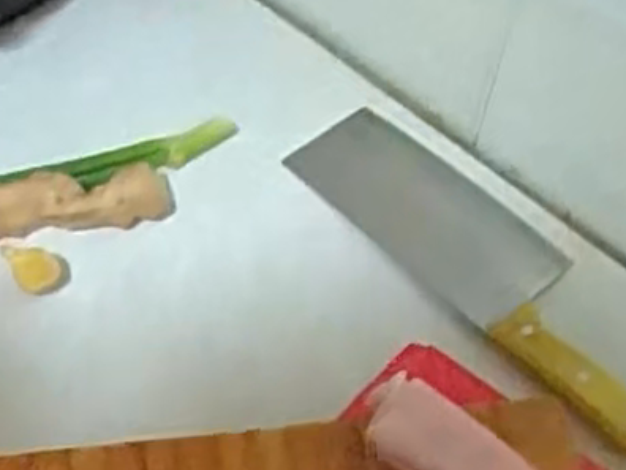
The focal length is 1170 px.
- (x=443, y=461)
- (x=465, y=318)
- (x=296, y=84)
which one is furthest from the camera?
(x=296, y=84)

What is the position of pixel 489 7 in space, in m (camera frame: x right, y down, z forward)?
(0.113, -0.146, 0.755)

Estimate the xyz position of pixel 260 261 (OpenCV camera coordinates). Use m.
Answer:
(-0.032, 0.016, 0.711)

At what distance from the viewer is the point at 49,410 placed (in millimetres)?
668

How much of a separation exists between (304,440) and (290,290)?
13.6 centimetres

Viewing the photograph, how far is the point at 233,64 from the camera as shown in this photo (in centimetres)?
76.8

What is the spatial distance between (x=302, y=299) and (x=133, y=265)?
0.343 ft

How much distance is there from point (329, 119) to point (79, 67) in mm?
172

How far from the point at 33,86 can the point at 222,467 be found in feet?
1.037

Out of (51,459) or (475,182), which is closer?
(51,459)

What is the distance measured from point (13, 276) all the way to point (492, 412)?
28.4 cm

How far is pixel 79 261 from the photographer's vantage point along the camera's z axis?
69.6cm

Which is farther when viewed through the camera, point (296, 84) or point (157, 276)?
point (296, 84)

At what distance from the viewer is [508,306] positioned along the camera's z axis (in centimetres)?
69.7

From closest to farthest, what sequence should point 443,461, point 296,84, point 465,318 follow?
1. point 443,461
2. point 465,318
3. point 296,84

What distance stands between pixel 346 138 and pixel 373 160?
0.078 feet

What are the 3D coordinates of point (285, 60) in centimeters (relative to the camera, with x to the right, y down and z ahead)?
(-1.9, -11.8, 79.0)

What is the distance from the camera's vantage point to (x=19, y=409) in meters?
0.665

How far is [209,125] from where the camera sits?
73.7 centimetres

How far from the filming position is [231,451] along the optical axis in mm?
586

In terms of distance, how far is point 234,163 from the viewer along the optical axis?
0.734 metres

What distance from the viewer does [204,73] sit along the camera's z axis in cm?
76.2
